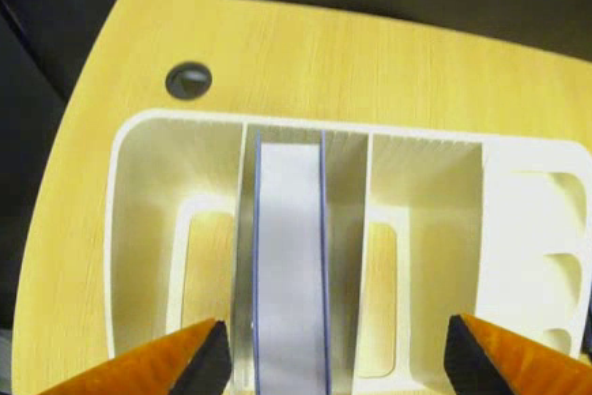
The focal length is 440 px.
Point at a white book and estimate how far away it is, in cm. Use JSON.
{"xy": [289, 260], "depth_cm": 17.8}
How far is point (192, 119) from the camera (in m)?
0.263
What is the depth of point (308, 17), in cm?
54.6
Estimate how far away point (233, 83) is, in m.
0.483
